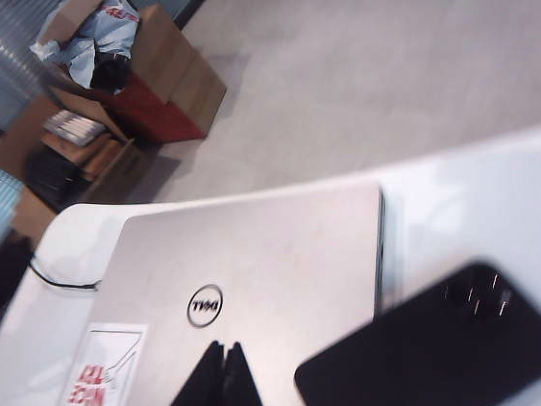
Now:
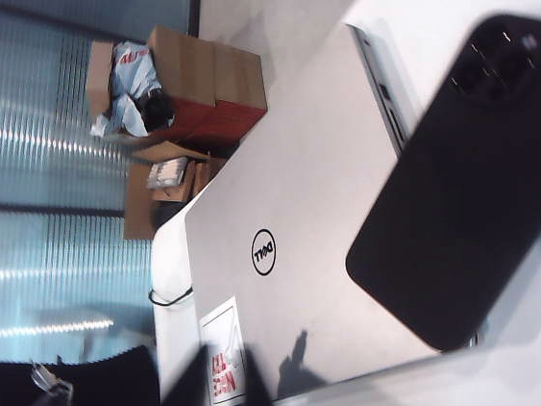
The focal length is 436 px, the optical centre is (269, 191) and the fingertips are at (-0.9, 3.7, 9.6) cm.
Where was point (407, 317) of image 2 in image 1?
out of view
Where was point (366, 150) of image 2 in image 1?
[350, 293]
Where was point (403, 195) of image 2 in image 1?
[368, 350]
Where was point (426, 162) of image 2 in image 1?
[396, 335]
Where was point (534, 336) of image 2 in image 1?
out of view
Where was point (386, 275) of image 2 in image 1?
[329, 403]
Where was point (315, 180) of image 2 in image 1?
[292, 283]
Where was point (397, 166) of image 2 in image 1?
[373, 325]
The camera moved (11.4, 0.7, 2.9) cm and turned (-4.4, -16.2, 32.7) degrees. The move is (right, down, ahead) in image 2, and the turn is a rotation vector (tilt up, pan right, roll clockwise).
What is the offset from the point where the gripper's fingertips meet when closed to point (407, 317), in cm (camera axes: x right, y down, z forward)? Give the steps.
In image 1: out of view, so can't triangulate
Depth ≈ 22.9 cm
Right of the camera = (x - centre x) * depth / focal length = (407 - 269) * 22.9 / 436 = 7.2 cm
Down from the camera = (y - centre y) * depth / focal length = (317 - 191) * 22.9 / 436 = 6.6 cm
From the fingertips = (right, down, depth) - fingertips = (7.2, 6.6, 22.9) - (-0.9, 3.7, 9.6) = (8.1, 2.9, 13.3) cm
If I closed now, would that point be between the fingertips? no
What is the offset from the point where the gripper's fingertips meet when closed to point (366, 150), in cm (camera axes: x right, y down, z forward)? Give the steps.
In image 1: (350, 293)
Lens distortion: small
Without the rotation = (350, 293) rotated by (4.4, 16.2, -32.7) degrees = (519, 167)
Disparity in x = 519 - 366 = 153 px
Pixels from centre = 519 - 269 = 250 px
Depth = (focal length * move right - pixels from centre * move ahead) / disparity = (436 * 11.4 - 250 * 2.9) / 153 = (4970.4 - 725) / 153 = 4245.4 / 153 = 27.7 cm
Right of the camera = (x - centre x) * depth / focal length = (366 - 269) * 27.7 / 436 = 6.2 cm
Down from the camera = (y - centre y) * depth / focal length = (150 - 191) * 27.7 / 436 = -2.6 cm
From the fingertips = (right, down, depth) - fingertips = (6.2, -2.6, 27.7) - (-0.9, 3.7, 9.6) = (7.1, -6.3, 18.1) cm
If I closed now, would that point be between the fingertips? no
